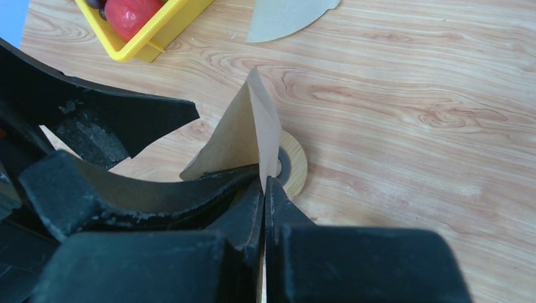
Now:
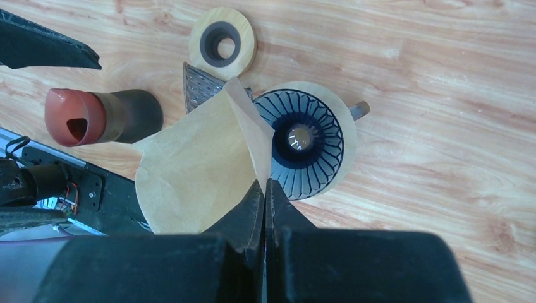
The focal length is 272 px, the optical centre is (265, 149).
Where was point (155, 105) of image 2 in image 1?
hidden
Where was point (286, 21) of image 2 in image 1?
[342, 144]
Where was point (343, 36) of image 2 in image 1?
[410, 167]
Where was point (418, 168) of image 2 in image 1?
out of view
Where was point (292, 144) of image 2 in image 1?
out of view
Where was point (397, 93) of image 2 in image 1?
[480, 238]
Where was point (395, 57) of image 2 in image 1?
[476, 195]
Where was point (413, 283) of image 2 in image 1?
on the gripper
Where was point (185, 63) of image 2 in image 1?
hidden
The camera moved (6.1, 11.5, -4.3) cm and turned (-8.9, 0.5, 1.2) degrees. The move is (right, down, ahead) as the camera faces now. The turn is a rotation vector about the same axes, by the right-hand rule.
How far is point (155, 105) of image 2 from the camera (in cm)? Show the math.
Match in image 1: hidden, so can't triangulate
Depth ~ 43.2 cm
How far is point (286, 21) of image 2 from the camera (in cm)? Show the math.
Match in image 1: (342, 144)
Lens distortion: small
Without the rotation = (342, 144) rotated by (8.9, -0.5, -1.2) degrees = (340, 100)
Shift in y = 100 - 21 = 79 px
Pixels from centre = 100 - 149 = -49 px
Depth = (focal length * move down - pixels from centre * move ahead) / shift = (272 * 11.5 - (-49) * (-4.3)) / 79 = (3128 - 210.7) / 79 = 2917.3 / 79 = 36.9 cm
